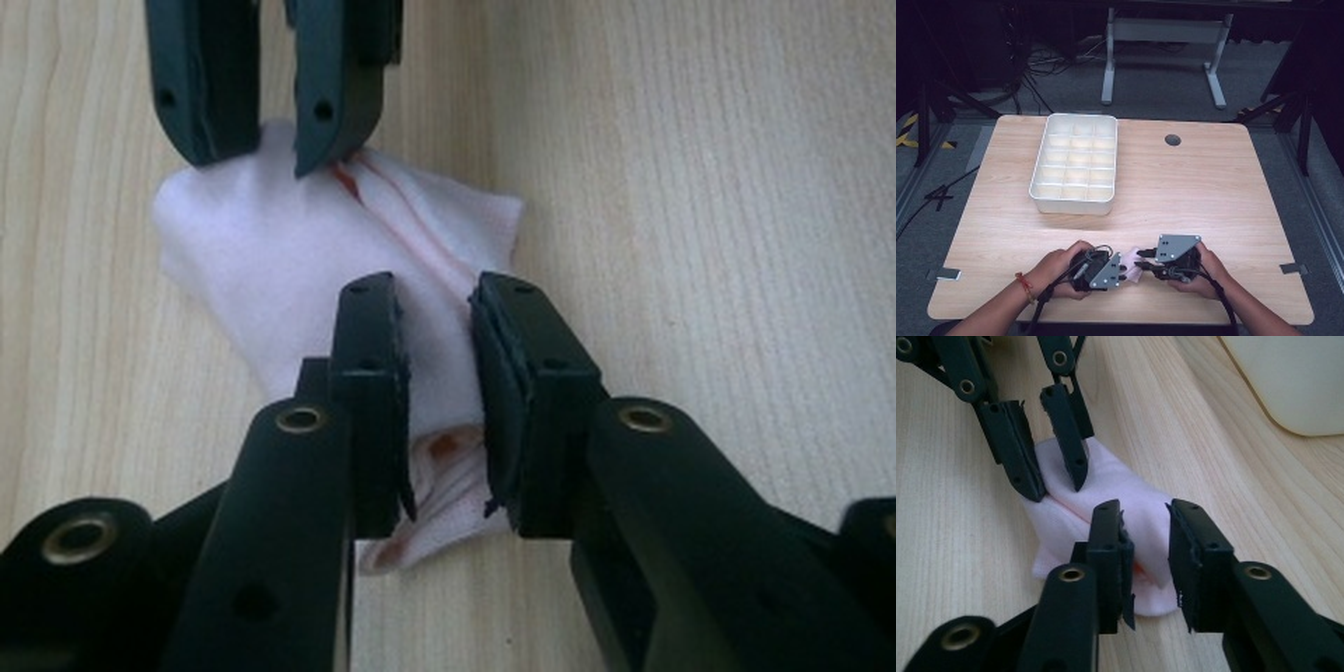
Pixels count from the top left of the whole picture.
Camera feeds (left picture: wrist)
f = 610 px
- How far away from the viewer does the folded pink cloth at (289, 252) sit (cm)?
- 9.8 cm
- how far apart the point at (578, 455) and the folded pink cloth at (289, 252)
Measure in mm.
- 56 mm
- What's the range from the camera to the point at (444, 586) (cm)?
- 11.4 cm
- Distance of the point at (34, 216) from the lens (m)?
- 0.173 m
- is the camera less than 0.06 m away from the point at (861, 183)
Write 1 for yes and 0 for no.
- 0
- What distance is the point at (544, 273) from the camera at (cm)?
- 13.0 cm
